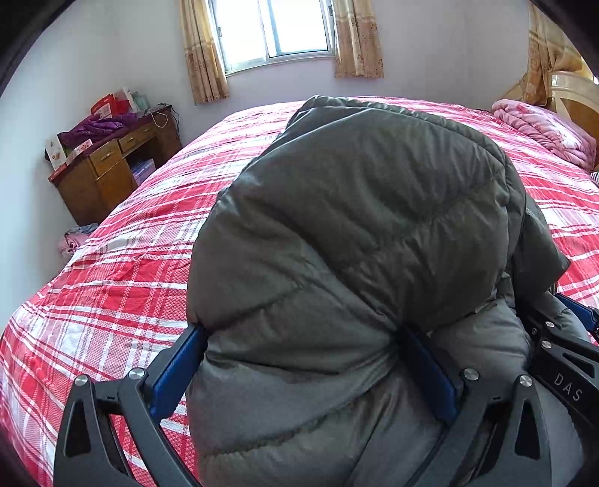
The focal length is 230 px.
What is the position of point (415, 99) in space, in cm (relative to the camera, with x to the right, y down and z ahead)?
(101.5, -141.0, 151.0)

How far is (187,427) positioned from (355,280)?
0.15m

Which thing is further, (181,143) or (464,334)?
(181,143)

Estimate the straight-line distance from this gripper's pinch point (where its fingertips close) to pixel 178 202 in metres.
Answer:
0.29

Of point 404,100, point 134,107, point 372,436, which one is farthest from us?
point 134,107

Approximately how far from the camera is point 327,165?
86 millimetres

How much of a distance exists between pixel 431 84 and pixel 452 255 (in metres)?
2.29

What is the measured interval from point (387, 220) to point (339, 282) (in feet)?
0.10

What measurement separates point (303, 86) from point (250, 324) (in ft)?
6.96

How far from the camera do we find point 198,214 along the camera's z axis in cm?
28.3

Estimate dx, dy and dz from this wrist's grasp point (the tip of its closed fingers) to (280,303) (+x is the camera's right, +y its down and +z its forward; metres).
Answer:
(-0.008, -0.017, -0.044)

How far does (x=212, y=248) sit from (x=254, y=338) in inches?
1.65

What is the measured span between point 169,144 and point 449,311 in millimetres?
2314

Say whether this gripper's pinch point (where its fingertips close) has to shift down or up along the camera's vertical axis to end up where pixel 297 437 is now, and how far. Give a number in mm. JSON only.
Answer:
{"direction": "down", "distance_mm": 35}

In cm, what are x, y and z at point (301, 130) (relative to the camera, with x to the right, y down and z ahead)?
(0.0, -6.3, 10.2)

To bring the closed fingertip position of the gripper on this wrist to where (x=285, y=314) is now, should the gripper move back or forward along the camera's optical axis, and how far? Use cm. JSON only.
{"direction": "back", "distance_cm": 4.5}

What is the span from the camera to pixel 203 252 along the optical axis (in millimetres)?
97

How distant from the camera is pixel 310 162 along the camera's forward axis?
0.09 m

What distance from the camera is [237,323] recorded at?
9.0 cm

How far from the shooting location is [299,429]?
7.2 cm

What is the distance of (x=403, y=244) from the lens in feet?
0.29

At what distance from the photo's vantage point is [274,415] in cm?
7.3

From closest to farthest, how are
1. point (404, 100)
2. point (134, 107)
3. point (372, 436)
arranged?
1. point (372, 436)
2. point (404, 100)
3. point (134, 107)

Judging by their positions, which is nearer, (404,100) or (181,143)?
(404,100)

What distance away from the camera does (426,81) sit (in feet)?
4.47

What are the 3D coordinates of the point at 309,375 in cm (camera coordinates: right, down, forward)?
(0.3, 4.8, 8.4)

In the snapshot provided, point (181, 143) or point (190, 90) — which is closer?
point (190, 90)
